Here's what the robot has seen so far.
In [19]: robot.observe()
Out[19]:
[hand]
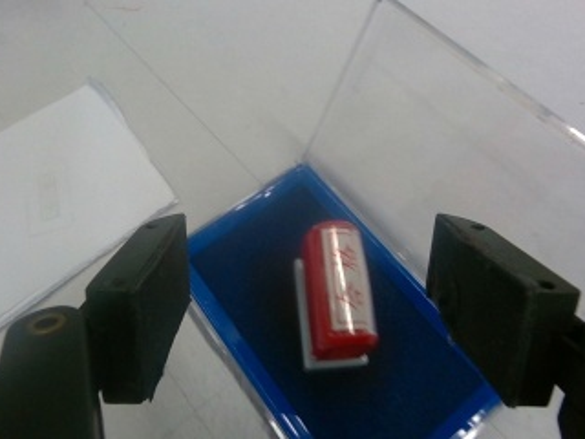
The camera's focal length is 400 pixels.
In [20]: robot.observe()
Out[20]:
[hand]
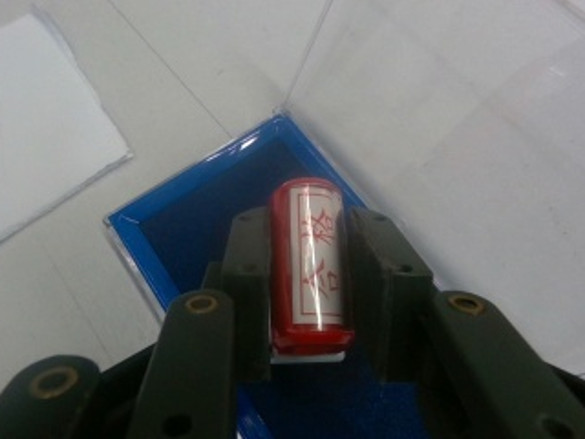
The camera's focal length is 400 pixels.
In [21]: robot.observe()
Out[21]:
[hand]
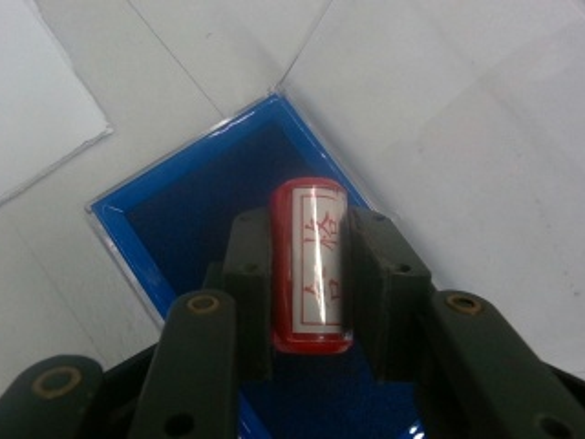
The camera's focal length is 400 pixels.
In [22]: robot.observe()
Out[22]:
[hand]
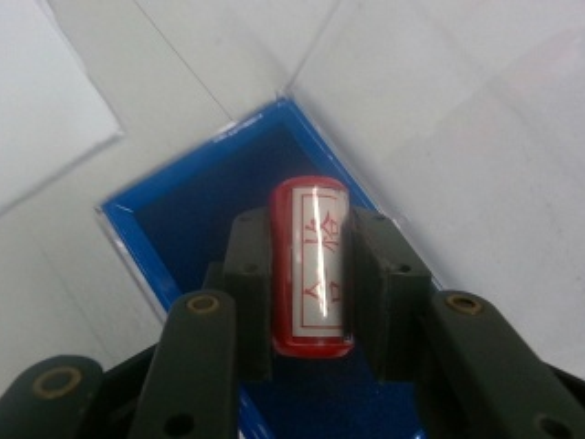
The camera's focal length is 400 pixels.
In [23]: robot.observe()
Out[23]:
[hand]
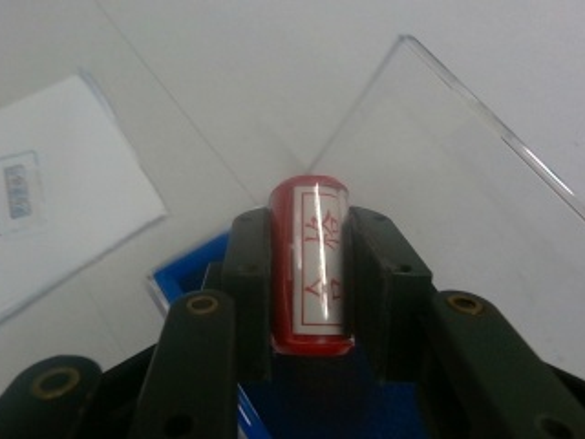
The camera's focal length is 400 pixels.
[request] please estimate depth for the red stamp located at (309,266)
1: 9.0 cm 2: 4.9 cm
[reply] 1
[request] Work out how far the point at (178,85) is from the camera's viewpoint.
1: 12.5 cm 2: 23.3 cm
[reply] 2
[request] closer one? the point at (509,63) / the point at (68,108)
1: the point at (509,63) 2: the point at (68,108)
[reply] 2
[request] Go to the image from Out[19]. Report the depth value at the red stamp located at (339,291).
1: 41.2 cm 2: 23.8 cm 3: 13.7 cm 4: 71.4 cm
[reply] 3
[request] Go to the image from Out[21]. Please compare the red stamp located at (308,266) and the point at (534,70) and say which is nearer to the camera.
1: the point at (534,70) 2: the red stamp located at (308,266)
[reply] 2
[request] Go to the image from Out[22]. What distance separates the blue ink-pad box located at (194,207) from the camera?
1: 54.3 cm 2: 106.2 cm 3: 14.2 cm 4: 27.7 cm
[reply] 3
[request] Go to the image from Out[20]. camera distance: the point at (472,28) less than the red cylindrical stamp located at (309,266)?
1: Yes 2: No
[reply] 2
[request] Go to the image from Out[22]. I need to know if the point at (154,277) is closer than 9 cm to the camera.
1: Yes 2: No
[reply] 2
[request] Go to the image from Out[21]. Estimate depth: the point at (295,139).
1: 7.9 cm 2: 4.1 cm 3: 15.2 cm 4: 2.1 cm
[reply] 3
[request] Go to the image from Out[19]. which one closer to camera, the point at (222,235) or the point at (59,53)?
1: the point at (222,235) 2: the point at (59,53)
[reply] 1
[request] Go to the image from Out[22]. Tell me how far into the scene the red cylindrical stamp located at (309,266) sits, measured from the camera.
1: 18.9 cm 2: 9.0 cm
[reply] 2
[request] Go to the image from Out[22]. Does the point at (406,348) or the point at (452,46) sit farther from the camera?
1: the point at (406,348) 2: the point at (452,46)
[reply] 2
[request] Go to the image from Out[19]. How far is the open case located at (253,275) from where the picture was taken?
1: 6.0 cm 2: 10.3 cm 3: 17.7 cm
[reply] 3
